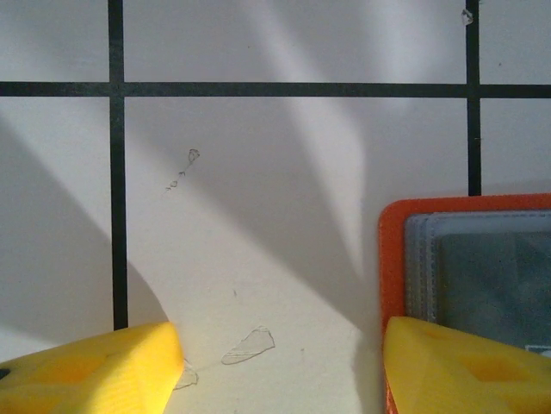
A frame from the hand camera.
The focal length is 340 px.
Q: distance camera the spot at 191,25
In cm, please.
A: About 9.2 centimeters.
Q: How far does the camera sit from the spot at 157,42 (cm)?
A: About 9.2 centimeters.
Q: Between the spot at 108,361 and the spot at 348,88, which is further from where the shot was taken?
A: The spot at 348,88.
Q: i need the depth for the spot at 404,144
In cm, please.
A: About 9.6 centimeters.
